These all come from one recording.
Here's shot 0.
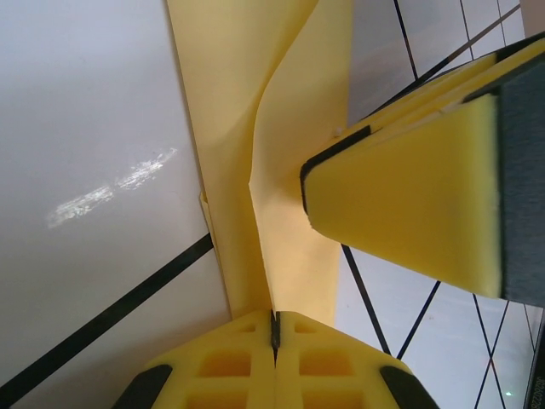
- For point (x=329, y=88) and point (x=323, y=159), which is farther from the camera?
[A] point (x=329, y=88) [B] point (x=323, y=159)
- [A]
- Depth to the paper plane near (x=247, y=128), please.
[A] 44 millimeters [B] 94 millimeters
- [B]
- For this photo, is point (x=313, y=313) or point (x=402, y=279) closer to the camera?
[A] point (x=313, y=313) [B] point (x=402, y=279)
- [A]
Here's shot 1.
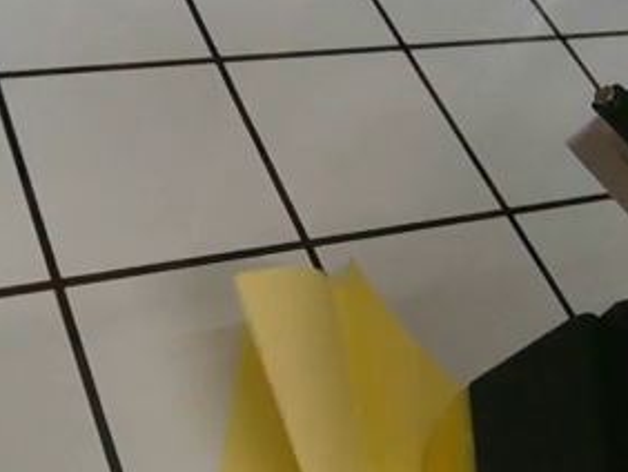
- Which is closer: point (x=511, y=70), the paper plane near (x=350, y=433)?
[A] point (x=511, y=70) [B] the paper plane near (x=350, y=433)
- [B]
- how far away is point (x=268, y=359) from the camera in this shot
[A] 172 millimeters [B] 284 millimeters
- [B]
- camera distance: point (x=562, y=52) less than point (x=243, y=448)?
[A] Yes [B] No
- [B]
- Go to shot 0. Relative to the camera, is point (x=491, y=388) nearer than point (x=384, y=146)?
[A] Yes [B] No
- [B]
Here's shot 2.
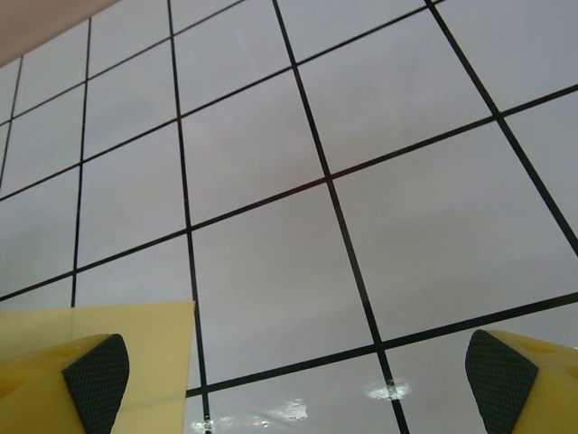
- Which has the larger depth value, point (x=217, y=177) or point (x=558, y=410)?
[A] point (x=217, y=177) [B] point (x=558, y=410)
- [A]
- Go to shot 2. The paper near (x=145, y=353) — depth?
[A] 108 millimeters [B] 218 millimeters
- [B]
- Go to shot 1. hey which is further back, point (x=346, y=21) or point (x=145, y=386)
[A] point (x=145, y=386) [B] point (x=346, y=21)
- [B]
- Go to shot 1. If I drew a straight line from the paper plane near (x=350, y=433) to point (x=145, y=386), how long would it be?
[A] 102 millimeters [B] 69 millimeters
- [B]
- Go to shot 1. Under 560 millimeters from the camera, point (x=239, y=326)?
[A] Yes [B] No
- [A]
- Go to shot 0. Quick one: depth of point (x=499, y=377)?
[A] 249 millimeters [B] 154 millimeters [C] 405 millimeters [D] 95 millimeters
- [A]
